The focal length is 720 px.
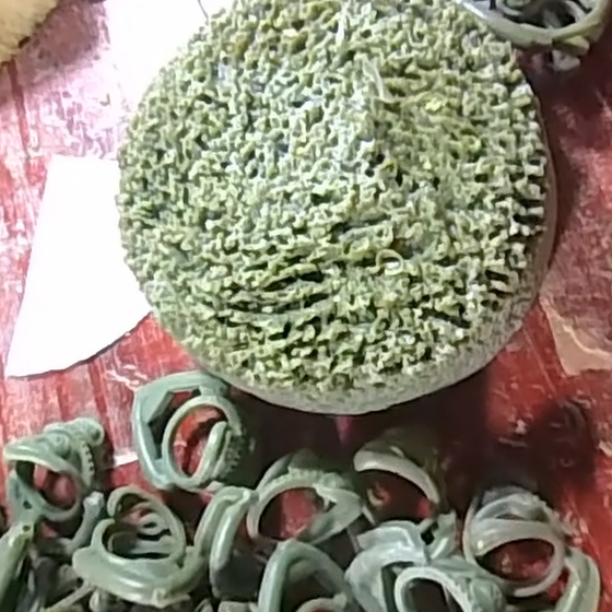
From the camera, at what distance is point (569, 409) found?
187 millimetres

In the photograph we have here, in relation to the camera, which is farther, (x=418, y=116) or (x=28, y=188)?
(x=28, y=188)

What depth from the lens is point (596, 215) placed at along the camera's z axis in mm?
189

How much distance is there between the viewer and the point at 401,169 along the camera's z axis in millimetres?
158

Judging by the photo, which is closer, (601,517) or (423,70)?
(423,70)

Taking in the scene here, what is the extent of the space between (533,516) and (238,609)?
73 mm

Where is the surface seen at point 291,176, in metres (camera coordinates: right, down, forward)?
(-0.003, -0.030, 0.162)

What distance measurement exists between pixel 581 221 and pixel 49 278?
155mm

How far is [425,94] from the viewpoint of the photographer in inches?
6.25

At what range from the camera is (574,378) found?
18.8cm

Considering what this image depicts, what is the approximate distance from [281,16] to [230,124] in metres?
0.030

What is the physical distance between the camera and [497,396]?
0.191 m

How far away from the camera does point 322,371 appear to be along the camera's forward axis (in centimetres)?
15.9

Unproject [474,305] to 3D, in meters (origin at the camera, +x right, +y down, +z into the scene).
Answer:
(0.036, -0.001, 0.154)

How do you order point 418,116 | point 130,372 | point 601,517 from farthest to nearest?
point 130,372, point 601,517, point 418,116

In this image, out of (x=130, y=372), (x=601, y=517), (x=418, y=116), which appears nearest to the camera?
(x=418, y=116)

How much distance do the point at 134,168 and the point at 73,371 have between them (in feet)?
0.241

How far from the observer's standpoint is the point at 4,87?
23.2cm

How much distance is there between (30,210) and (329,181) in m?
0.113

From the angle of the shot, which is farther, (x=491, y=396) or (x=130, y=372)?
(x=130, y=372)

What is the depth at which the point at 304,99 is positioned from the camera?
165mm

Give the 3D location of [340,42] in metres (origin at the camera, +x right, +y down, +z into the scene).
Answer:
(0.008, -0.063, 0.165)

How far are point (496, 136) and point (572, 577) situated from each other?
0.102 metres
